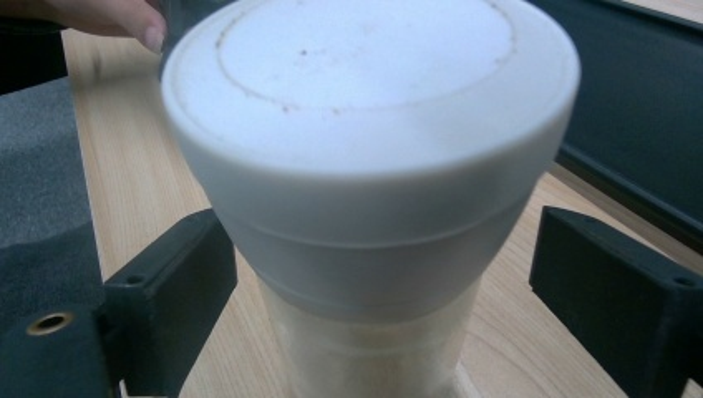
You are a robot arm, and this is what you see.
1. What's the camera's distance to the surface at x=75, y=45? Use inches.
14.8
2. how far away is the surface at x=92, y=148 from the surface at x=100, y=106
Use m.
0.056
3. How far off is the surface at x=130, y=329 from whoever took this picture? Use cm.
6.2
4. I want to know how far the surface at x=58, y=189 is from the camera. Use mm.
1039
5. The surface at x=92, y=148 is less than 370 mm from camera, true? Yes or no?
Yes
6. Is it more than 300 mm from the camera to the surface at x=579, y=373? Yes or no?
No
